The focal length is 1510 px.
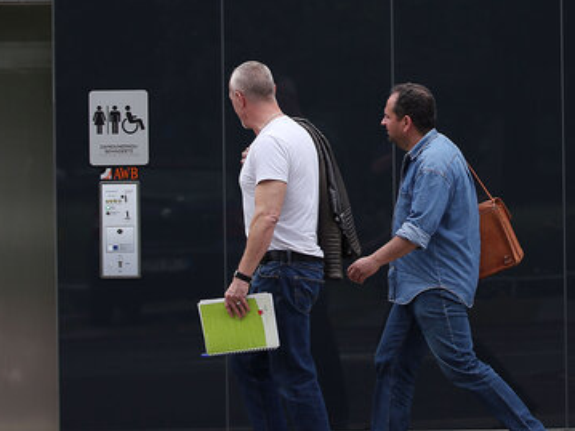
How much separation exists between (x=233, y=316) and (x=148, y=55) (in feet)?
6.27

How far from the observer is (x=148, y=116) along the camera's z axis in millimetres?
7638

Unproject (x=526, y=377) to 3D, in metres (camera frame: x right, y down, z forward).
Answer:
(1.20, 0.82, 7.57)

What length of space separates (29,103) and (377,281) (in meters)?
2.05

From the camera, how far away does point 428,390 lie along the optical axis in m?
7.59

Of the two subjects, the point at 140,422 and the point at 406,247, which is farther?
the point at 140,422

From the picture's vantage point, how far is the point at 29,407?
315 inches

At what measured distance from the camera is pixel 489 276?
7.38m

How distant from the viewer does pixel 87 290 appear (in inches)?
303

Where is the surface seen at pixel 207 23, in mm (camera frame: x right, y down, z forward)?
(-403, -969, 7621)

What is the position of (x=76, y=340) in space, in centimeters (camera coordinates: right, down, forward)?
(-106, 63, 772)

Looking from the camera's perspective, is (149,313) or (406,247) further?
(149,313)

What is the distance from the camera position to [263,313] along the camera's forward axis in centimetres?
626

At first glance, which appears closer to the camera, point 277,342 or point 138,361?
point 277,342

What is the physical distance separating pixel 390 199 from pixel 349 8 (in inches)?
38.7

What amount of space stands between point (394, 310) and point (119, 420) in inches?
68.2

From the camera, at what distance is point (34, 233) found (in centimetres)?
798

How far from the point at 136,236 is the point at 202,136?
60cm

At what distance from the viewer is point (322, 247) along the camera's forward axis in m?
6.65

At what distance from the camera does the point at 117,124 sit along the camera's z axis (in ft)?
25.1

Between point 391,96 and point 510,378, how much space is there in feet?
5.66
